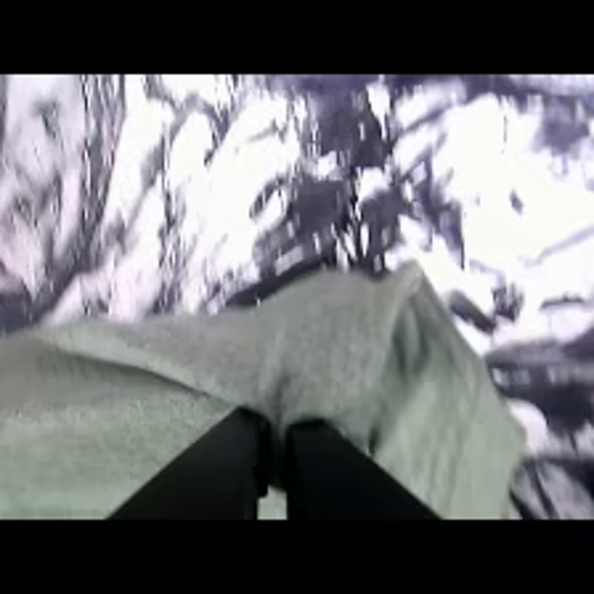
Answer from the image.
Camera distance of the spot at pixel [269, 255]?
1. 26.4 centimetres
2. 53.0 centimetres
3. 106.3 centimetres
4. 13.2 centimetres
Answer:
1
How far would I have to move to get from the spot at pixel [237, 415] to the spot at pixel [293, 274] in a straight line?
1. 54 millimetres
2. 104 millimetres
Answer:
2
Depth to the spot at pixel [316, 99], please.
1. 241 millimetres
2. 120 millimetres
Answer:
1
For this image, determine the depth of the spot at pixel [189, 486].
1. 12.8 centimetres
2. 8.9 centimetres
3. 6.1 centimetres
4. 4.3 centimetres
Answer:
1
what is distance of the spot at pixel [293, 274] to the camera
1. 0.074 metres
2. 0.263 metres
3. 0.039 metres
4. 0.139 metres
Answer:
2
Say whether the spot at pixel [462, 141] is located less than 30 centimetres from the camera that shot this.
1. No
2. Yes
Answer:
2
